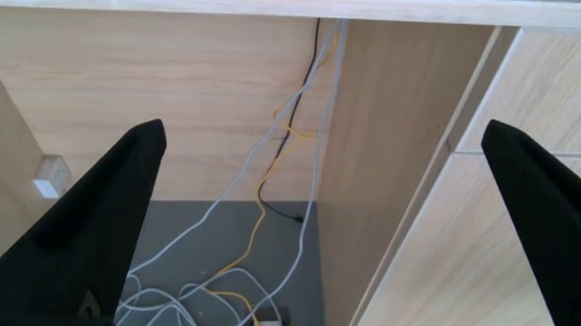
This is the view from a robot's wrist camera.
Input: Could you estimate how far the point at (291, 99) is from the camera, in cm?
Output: Around 98.0 centimetres
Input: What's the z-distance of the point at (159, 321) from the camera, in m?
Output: Around 1.095 metres
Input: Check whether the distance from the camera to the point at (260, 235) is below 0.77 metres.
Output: No
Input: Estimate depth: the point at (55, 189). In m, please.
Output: Around 1.132 metres
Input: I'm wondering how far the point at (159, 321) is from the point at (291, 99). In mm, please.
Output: Around 674 millimetres
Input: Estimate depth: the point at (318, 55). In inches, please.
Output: Around 34.4 inches
